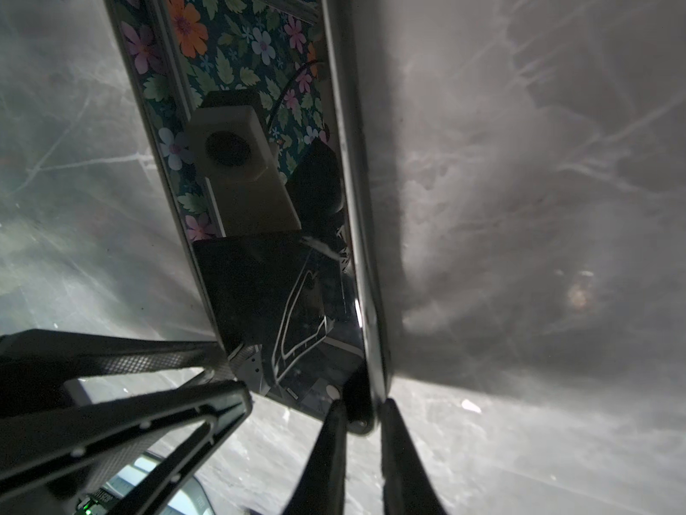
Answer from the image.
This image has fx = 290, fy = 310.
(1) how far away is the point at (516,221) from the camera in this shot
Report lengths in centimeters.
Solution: 6.8 cm
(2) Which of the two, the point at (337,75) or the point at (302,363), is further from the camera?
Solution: the point at (302,363)
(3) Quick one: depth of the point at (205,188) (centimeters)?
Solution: 9.7 cm
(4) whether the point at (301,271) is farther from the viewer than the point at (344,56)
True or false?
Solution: true
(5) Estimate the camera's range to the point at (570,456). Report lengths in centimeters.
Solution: 8.8 cm
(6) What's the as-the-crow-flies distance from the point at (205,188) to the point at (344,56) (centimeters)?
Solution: 5.9 cm
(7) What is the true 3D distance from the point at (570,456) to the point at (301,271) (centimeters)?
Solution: 10.1 cm
